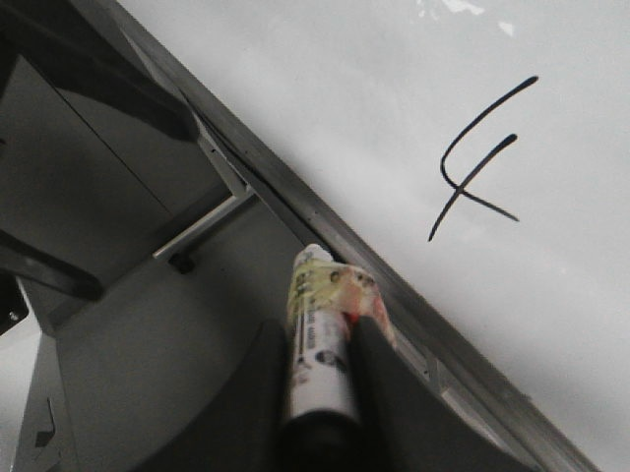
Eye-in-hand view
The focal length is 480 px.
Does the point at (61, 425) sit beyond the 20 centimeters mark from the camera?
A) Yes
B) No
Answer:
A
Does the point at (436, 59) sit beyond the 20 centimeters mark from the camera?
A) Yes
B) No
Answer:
A
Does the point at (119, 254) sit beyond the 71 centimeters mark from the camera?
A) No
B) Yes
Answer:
B
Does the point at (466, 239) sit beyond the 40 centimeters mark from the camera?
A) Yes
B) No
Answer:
B
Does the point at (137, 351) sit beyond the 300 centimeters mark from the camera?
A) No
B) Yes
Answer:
A
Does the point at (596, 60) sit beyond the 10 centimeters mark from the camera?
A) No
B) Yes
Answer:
B
